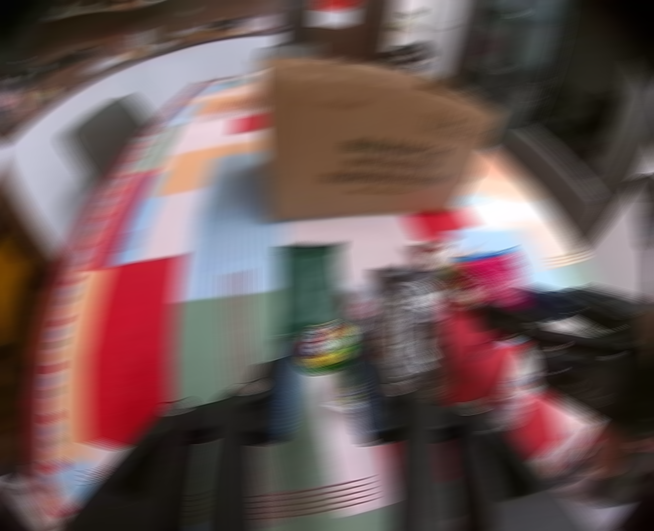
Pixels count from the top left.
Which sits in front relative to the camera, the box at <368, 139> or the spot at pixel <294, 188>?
the box at <368, 139>
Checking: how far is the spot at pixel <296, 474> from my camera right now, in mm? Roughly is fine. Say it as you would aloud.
one hundred thirty millimetres
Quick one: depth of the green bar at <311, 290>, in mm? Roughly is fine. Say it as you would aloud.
two hundred three millimetres
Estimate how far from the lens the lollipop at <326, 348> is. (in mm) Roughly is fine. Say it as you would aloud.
one hundred ten millimetres
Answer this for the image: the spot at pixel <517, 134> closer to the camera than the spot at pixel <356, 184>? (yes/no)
no
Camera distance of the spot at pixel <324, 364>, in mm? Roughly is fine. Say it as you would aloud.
one hundred nine millimetres
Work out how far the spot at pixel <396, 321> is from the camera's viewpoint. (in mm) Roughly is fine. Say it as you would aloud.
one hundred eighty-four millimetres
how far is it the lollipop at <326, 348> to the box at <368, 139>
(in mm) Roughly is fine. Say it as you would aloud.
one hundred seventy-four millimetres
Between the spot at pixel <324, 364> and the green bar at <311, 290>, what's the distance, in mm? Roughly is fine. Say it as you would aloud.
ninety-nine millimetres
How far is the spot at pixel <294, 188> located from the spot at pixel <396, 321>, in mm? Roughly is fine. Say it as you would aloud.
one hundred forty-seven millimetres
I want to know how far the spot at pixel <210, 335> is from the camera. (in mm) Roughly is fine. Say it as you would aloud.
one hundred eighty-two millimetres
